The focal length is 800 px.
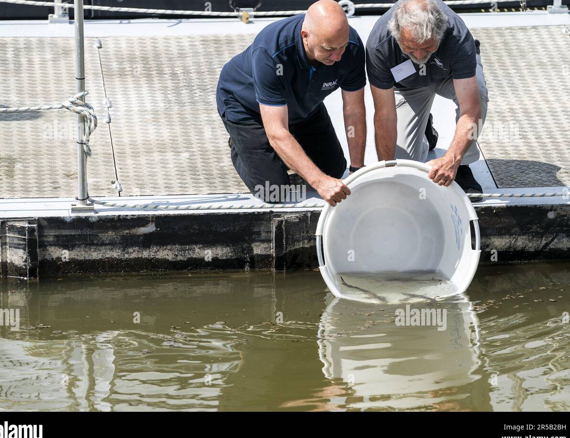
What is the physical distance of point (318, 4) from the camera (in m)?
4.08

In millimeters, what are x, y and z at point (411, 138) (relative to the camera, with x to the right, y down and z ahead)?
(788, -501, 5003)

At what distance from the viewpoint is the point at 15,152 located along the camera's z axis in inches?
207

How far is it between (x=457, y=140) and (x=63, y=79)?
328cm

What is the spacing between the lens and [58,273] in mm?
4642

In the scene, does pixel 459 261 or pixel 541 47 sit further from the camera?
pixel 541 47

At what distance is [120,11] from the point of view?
6869 mm

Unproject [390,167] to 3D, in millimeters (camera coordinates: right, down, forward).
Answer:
(541, -266, 4100)

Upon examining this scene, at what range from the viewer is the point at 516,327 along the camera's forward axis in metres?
4.06

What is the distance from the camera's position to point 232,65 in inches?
190

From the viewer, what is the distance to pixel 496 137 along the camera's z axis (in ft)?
18.5

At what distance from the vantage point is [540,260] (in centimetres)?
492

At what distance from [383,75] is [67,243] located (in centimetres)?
203

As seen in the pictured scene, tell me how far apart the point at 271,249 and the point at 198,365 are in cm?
124

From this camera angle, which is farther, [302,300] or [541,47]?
[541,47]

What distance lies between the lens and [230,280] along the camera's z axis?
4.68m

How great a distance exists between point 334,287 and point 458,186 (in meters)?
0.82

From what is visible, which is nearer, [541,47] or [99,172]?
[99,172]

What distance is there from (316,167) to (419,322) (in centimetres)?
96

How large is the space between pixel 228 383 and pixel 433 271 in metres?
1.69

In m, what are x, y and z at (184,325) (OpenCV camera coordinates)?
(-0.52, 0.54, 4.10)
